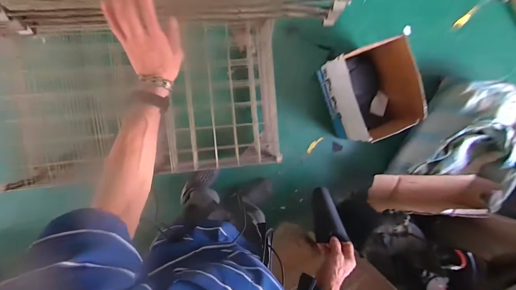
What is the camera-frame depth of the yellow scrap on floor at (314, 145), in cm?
150.5
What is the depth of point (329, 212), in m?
0.71
